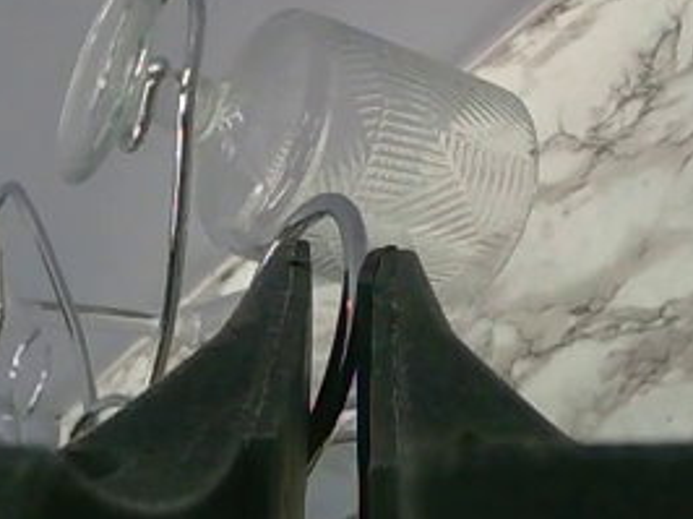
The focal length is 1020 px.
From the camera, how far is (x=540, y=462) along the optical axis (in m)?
0.034

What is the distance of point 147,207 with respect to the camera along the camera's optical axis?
32.74 inches

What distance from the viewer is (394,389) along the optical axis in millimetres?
94

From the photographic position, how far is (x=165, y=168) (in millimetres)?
786

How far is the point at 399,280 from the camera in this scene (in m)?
0.130

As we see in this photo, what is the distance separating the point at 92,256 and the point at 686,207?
0.541 meters

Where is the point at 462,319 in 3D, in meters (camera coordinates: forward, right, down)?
(0.642, 0.072, 0.036)

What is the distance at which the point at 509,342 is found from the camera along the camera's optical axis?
60.2cm

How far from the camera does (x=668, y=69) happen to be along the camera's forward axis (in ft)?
1.802

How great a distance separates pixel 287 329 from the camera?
0.113m

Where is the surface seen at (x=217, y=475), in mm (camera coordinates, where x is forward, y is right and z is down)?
(73, -9, 15)

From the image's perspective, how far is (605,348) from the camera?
54.5 cm

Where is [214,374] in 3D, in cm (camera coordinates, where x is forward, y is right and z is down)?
(10.0, -1.2, 1.1)
